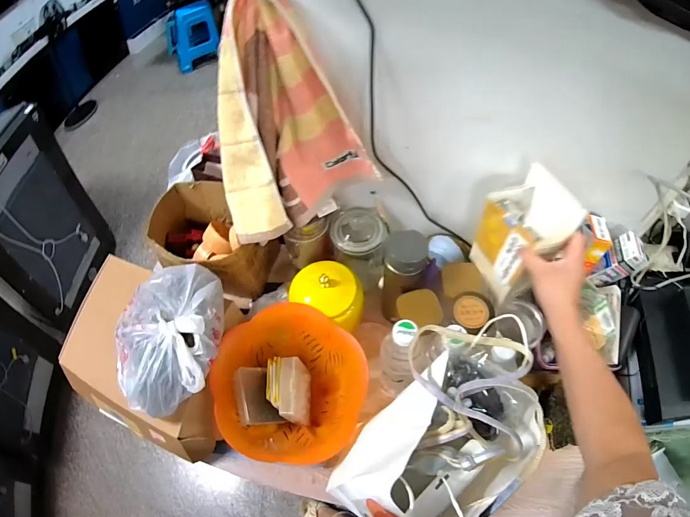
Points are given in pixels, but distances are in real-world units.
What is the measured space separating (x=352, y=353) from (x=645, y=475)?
0.44 m

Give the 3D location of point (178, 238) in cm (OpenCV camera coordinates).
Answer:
(-34.3, -4.3, 72.4)

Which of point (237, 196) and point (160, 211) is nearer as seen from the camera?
point (237, 196)

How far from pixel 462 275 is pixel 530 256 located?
0.508 ft

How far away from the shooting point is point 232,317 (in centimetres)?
63.8

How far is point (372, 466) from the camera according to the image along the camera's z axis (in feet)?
1.25

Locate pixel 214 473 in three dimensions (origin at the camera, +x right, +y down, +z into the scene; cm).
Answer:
(-54.1, 77.5, 121.0)

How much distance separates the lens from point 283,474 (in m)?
0.57

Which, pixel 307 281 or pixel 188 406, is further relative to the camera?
pixel 307 281

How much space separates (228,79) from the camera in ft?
1.40

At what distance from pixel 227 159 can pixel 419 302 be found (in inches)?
14.10

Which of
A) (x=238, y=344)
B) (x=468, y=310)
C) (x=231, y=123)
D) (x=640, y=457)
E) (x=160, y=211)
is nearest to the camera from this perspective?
(x=640, y=457)

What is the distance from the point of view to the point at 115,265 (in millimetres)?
671

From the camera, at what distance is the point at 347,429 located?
526 mm

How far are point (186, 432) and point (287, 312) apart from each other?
0.868 feet

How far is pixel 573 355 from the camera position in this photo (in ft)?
1.24

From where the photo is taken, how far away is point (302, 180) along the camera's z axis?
0.56 meters

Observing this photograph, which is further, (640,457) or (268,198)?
(268,198)

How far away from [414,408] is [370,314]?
29.8cm

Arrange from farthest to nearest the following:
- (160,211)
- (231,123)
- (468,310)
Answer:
1. (160,211)
2. (468,310)
3. (231,123)

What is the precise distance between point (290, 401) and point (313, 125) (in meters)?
0.40

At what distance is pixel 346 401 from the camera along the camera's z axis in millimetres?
570

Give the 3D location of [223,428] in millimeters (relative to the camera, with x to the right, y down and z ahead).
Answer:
(-190, 239, 499)
